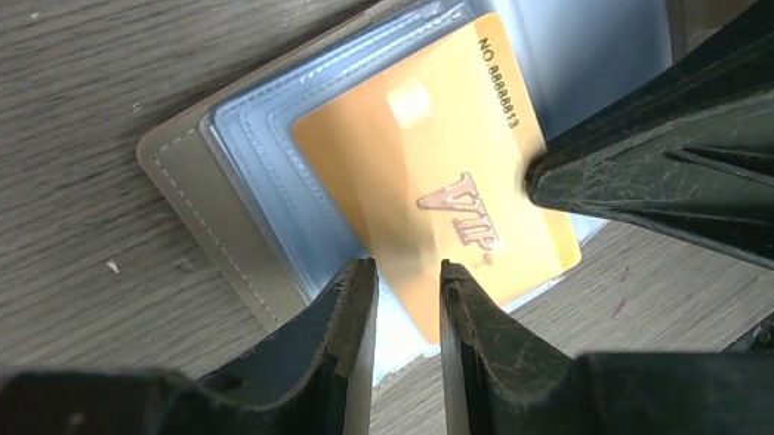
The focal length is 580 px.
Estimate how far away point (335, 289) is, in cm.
11.9
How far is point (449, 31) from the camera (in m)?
0.140
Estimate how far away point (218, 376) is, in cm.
7.5
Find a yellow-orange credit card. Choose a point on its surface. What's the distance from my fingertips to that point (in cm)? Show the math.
Where the fingertips would meet: at (405, 274), depth ≈ 14.9 cm
Yellow-orange credit card: at (422, 154), depth ≈ 14.5 cm
Forward = object depth - fingertip depth = 14.5 - 14.9 = -0.4 cm
Right of the fingertips ≈ 0.4 cm
Down from the fingertips ≈ -3.0 cm
Distance = √(forward² + right² + down²) = √((-0.4)² + 0.4² + (-3.0)²) = 3.1 cm
